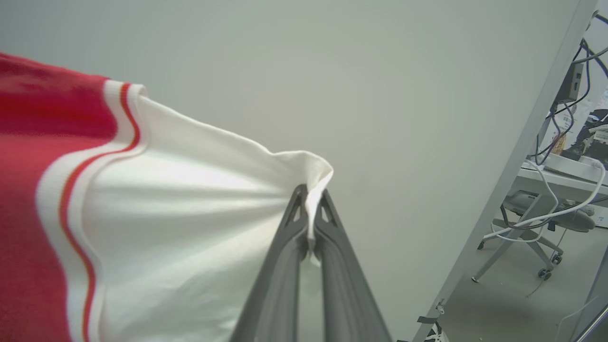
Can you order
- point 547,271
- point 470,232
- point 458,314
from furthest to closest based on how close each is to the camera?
point 547,271 > point 458,314 > point 470,232

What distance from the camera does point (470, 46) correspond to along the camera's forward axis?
35.9cm

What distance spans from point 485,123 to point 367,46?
24.4 cm

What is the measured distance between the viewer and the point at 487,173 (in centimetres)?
42.3

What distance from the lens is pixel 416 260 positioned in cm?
48.6

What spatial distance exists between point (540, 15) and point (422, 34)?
19.4 centimetres

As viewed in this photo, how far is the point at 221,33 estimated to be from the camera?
0.369 m

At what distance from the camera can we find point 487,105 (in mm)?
386

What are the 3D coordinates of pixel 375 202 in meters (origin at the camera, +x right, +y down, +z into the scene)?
(0.140, 0.063, 0.451)

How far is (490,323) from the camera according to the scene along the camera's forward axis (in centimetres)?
110.6

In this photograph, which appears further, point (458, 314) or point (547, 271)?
point (547, 271)

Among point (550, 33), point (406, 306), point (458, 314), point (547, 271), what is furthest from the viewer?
point (547, 271)

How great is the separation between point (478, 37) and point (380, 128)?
7.98 inches

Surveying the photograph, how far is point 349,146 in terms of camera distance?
419mm

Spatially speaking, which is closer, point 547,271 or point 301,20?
point 301,20

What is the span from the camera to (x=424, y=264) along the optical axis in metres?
0.489

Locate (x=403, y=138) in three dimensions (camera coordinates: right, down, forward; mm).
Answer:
(177, -55, 410)

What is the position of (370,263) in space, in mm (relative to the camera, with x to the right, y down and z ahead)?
(143, 201, 497)

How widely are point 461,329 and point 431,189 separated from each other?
3.461 ft

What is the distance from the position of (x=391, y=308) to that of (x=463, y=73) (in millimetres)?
509

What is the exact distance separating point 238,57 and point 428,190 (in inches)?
16.26

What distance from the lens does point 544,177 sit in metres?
0.519

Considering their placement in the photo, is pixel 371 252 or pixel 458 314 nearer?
pixel 371 252
